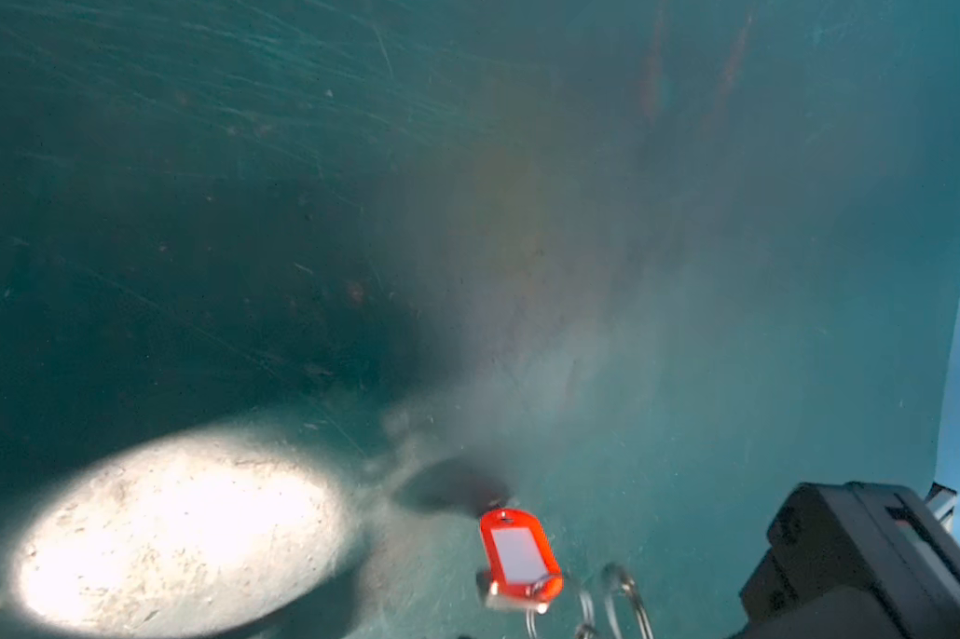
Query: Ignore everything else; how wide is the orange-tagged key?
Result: About 2.6 centimeters, judging by the image.
